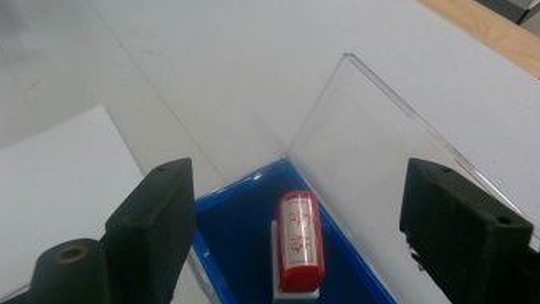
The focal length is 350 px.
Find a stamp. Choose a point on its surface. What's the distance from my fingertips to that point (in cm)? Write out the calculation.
Where the fingertips would meet: pixel (295, 183), depth ≈ 11.2 cm
Stamp: pixel (297, 239), depth ≈ 15.7 cm
Forward = object depth - fingertip depth = 15.7 - 11.2 = 4.5 cm
Right of the fingertips ≈ 0.5 cm
Down from the fingertips ≈ 2.8 cm
Distance = sqrt(forward^2 + right^2 + down^2) = sqrt(4.5^2 + 0.5^2 + 2.8^2) = 5.3 cm
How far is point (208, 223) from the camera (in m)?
0.212
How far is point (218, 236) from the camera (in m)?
0.208
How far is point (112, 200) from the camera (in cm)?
23.0
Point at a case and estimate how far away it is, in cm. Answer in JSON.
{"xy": [242, 242], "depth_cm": 20.6}
